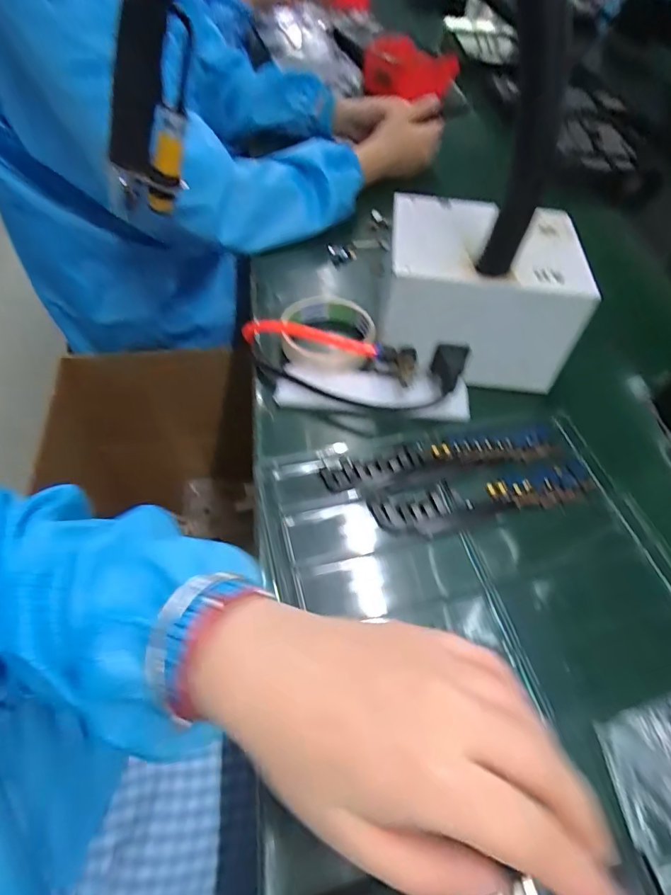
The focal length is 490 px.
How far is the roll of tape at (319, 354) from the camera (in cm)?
44.8
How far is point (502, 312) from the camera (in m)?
0.367
